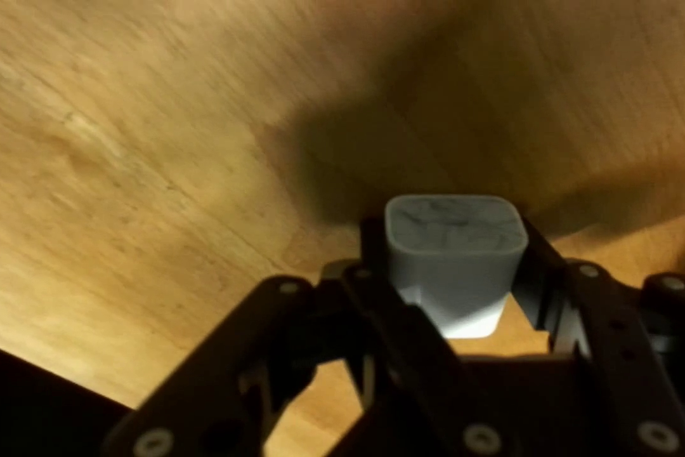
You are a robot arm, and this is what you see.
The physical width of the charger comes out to 1.5 in.
